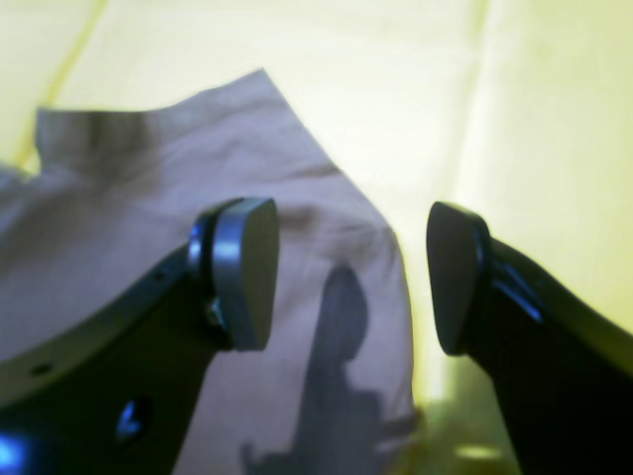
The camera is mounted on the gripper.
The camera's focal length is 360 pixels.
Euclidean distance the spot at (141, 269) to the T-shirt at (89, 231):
0.041 metres
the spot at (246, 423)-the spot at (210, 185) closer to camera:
The spot at (246, 423)
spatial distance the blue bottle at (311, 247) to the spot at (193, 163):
No blue bottle in view
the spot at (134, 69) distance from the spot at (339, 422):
0.250 metres
